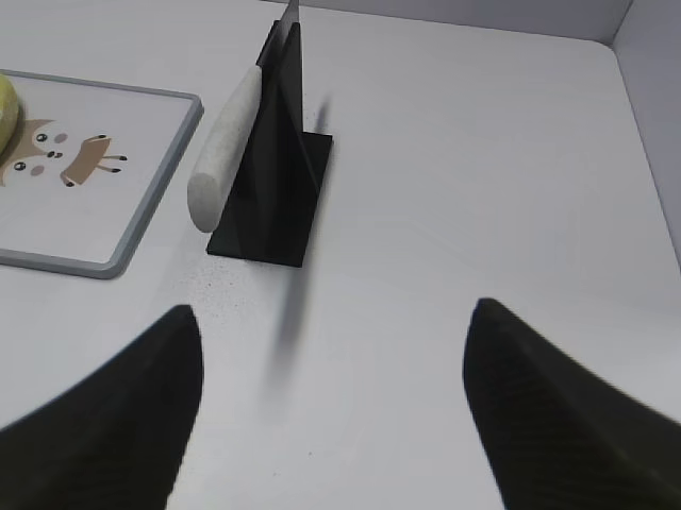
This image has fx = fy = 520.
Pick the nearer of the spot at pixel [151, 153] and the spot at pixel [564, 440].
The spot at pixel [564, 440].

how far is the spot at pixel [564, 440] from the spot at pixel [184, 27] in real life
Approximately 0.623 m.

If you measured straight from the spot at pixel [321, 175] to the spot at pixel [313, 105] with a ruler, what would you get?
Approximately 0.102 m.

Guess how far the spot at pixel [184, 27] is from the lens.
Approximately 0.598 m.

Can you measure the spot at pixel [421, 47] to the spot at pixel [315, 434]?
Approximately 0.442 m.

For the spot at pixel [321, 175] and the spot at pixel [315, 434], whose distance to the camera is larger?
The spot at pixel [321, 175].

From this vantage point, how far off is the spot at pixel [313, 105]?
Approximately 0.527 m.

